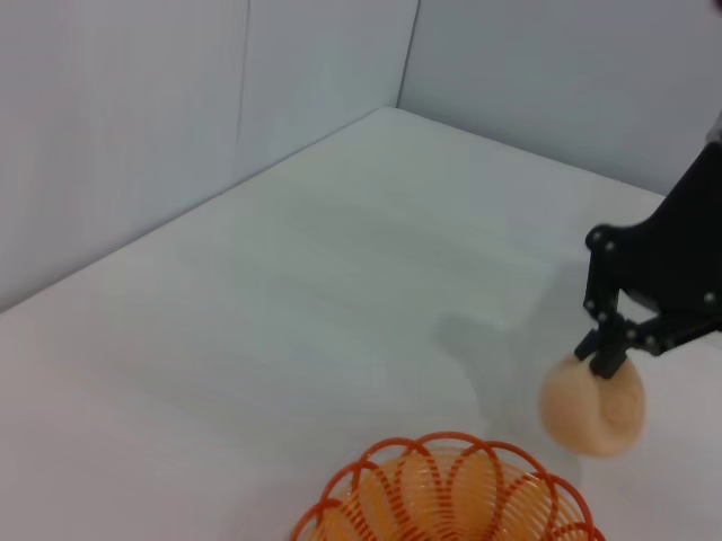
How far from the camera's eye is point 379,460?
36.0cm

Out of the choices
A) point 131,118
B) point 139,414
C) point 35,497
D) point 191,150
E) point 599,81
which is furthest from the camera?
point 599,81

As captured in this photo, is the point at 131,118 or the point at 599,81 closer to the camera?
the point at 131,118

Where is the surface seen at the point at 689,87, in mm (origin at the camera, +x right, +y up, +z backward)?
(381, 212, -787)

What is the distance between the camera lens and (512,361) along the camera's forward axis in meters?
0.50

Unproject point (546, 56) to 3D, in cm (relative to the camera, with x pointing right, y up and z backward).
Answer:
(23.3, 26.2, -83.6)

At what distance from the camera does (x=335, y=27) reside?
0.69 metres

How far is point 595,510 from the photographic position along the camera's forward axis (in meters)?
0.40

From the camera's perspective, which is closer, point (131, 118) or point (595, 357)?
point (595, 357)

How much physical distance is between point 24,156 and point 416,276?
0.30 meters

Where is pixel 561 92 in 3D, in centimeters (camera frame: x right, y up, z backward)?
(25.4, 22.1, -84.6)

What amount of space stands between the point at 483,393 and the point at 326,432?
119mm

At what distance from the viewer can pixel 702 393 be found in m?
0.52

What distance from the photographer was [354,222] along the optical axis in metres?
0.63

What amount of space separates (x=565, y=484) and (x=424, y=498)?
7.1 cm

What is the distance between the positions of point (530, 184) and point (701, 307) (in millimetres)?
471

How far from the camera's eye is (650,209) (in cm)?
79.4

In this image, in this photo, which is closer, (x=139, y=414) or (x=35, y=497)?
(x=35, y=497)

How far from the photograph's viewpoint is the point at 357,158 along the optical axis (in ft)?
2.47

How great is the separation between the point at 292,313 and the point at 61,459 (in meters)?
0.19

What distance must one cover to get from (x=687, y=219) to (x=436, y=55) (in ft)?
2.04

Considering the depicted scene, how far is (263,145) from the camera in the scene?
655 millimetres

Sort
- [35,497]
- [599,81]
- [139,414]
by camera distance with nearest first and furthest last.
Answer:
[35,497], [139,414], [599,81]
